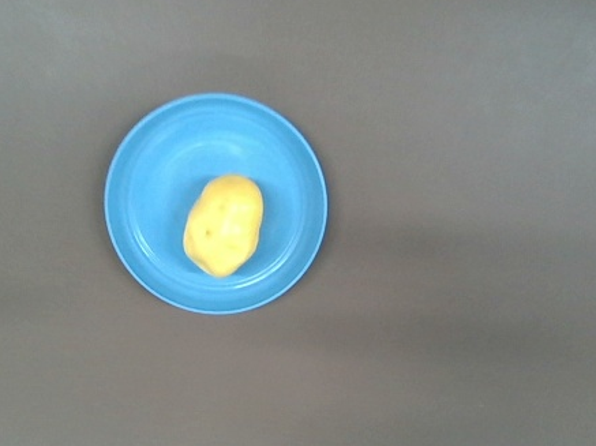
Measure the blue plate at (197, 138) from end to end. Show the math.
Actual span ≈ 19.9 cm
Endpoints: (105, 203), (326, 203)
Span in the image = 326 - 105 = 221 px
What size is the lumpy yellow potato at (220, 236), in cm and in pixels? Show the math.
Actual span ≈ 8.9 cm
Endpoints: (203, 271), (249, 179)
Span in the image = sqrt((249 - 203)^2 + (271 - 179)^2) = 103 px
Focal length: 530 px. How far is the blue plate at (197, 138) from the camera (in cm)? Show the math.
Distance = focal length * actual span / span in the image = 530 * 19.9 / 221 = 47.7 cm
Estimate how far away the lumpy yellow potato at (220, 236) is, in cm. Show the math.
Distance = focal length * actual span / span in the image = 530 * 8.9 / 103 = 45.8 cm
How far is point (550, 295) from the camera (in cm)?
53.5
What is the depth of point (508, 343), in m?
0.550
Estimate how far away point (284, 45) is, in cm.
45.6
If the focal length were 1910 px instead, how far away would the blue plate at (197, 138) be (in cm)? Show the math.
Distance = focal length * actual span / span in the image = 1910 * 19.9 / 221 = 172.0 cm
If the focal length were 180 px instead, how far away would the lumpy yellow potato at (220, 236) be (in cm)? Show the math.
Distance = focal length * actual span / span in the image = 180 * 8.9 / 103 = 15.6 cm
